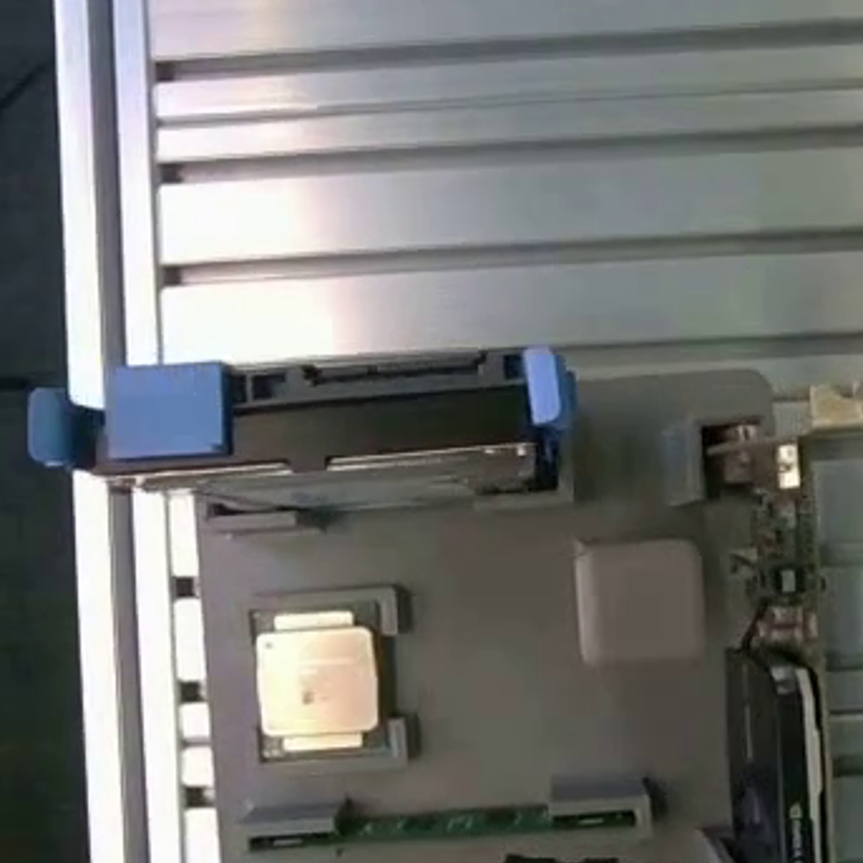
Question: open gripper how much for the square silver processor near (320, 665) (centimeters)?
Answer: Close to 4.4 centimeters.

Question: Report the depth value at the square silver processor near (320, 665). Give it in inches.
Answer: Maybe 14.0 inches.

